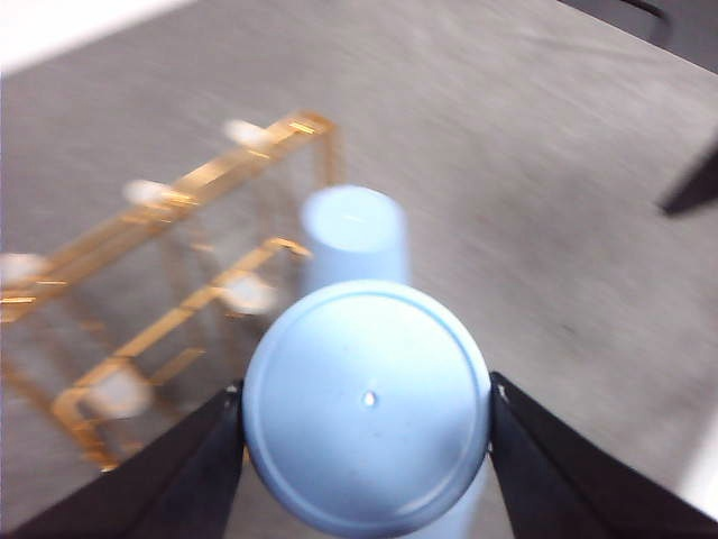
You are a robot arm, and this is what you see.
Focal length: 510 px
the spot at pixel (108, 69) distance to camera: 61.9 centimeters
blue upside-down cup position in the image: (368, 405)
range to the spot at pixel (258, 513): 34.4 centimeters
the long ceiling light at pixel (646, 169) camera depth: not in view
